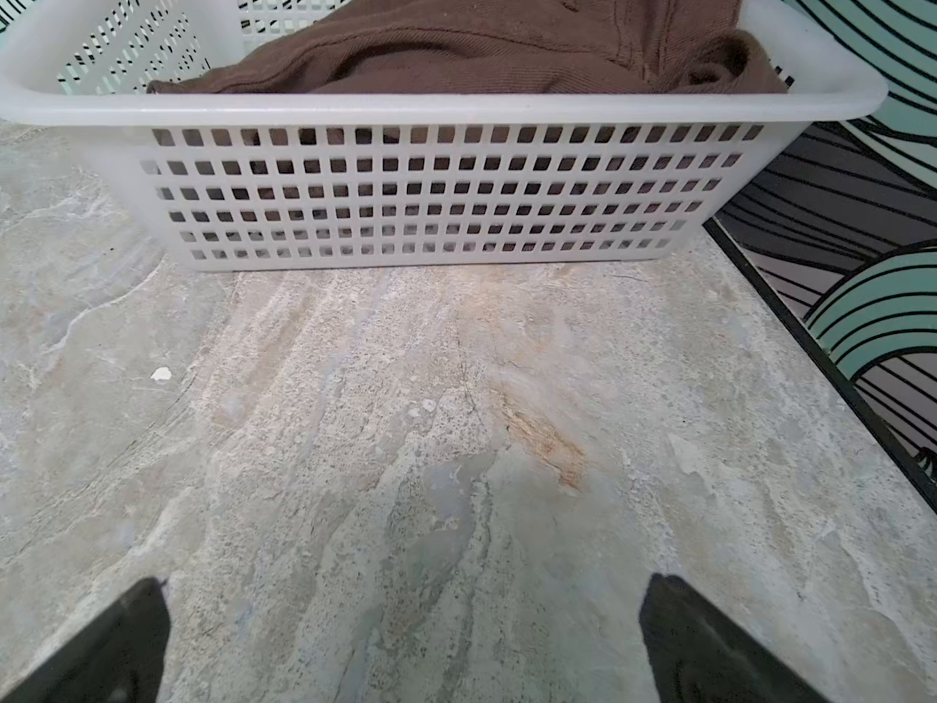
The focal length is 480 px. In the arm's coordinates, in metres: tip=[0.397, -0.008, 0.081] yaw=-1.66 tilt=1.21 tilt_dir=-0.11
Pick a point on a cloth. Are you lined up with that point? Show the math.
Cloth: pixel (564, 0)
Where the gripper would land if lowered straight down: (385, 676)
Offset right in the image ≈ 0.089 m
Offset up in the image ≈ 0.271 m
Image right, in the arm's axes = (cos(yaw), sin(yaw)) = (cos(-1.66), sin(-1.66)) = (-0.089, -0.996)
Image up, in the arm's axes = (-sin(yaw), cos(yaw)) = (0.996, -0.089)
Move = offset right × image right + offset up × image up = 0.089 × (-0.089, -0.996) + 0.271 × (0.996, -0.089) = (0.262, -0.113) m
Target = tip + move = (0.397, -0.008) + (0.262, -0.113) = (0.659, -0.121) m
Distance to move = √(0.262² + (-0.113)²) = 0.285 m
Lined up (within 0.02 m)? 0.285 ≥ 0.02, so no
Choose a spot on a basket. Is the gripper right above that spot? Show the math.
Basket: pixel (264, 181)
Where the gripper would land if lowered straight down: (385, 676)
Offset right in the image ≈ -0.055 m
Offset up in the image ≈ 0.151 m
Image right, in the arm's axes = (cos(yaw), sin(yaw)) = (cos(-1.66), sin(-1.66)) = (-0.089, -0.996)
Image up, in the arm's axes = (-sin(yaw), cos(yaw)) = (0.996, -0.089)
Move = offset right × image right + offset up × image up = -0.055 × (-0.089, -0.996) + 0.151 × (0.996, -0.089) = (0.155, 0.041) m
Target = tip + move = (0.397, -0.008) + (0.155, 0.041) = (0.552, 0.033) m
Distance to move = √(0.155² + 0.041²) = 0.160 m
Lined up (within 0.02 m)? 0.160 ≥ 0.02, so no
